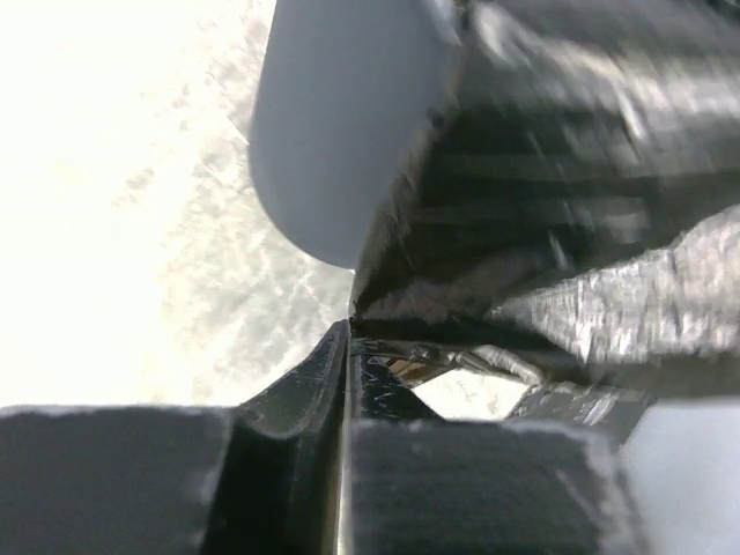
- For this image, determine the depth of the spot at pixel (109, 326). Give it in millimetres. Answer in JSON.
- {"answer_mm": 269}
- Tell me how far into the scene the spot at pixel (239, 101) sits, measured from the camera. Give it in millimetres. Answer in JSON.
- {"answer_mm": 304}
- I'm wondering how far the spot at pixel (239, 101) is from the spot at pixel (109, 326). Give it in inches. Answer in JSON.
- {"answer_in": 6.6}
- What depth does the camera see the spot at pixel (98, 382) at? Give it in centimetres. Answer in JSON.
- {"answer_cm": 26.6}
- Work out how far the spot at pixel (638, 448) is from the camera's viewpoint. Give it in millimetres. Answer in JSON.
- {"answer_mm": 429}
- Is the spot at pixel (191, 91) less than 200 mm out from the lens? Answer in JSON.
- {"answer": false}
